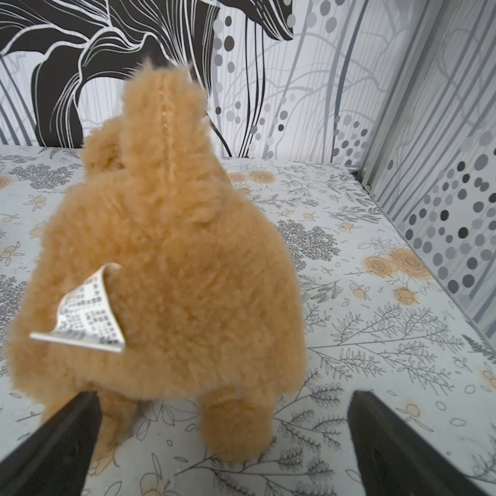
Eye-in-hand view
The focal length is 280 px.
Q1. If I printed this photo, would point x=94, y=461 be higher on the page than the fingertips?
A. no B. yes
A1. A

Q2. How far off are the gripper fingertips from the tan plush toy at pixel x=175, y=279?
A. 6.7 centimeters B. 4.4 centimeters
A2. B

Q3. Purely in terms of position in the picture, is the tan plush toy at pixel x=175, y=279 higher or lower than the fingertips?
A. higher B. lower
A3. A

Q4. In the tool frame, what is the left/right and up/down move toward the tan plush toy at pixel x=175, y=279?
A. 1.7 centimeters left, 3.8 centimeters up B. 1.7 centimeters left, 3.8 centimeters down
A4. A

